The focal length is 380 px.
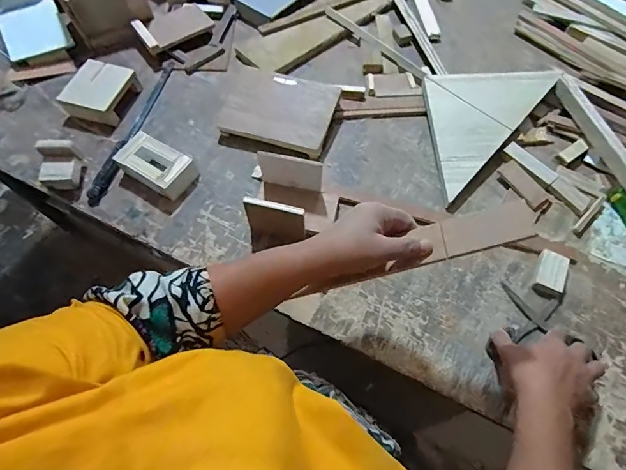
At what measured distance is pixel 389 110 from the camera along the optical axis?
2.206 feet

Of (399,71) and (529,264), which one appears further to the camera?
(399,71)

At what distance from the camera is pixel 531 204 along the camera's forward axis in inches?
22.89

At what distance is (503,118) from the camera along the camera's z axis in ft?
2.08

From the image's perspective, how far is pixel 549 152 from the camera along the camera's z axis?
0.63 m

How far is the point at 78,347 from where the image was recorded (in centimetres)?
25.9

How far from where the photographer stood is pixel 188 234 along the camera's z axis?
1.886ft

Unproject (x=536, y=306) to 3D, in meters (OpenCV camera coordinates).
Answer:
(0.317, 0.101, 0.520)

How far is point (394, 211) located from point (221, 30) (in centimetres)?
60.2

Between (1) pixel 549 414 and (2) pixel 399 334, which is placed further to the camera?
(2) pixel 399 334

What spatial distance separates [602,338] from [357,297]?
0.34m

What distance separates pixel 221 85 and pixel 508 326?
61.9 cm

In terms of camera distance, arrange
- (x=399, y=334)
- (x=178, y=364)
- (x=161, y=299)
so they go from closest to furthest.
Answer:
(x=178, y=364), (x=161, y=299), (x=399, y=334)

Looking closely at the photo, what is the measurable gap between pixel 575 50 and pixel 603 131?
0.27 m

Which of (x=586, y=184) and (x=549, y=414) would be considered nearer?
(x=549, y=414)

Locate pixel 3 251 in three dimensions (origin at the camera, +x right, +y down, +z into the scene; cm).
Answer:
(-124.5, 6.6, 157.9)

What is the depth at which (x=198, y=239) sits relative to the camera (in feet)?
1.88

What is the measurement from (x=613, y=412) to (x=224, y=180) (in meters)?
0.63

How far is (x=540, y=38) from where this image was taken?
768mm

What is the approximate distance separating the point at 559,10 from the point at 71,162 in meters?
0.99

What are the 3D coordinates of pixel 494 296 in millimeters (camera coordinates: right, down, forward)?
(261, 88, 528)

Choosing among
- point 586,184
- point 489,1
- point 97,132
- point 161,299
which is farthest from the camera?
point 489,1

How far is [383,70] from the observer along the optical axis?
71.2 cm
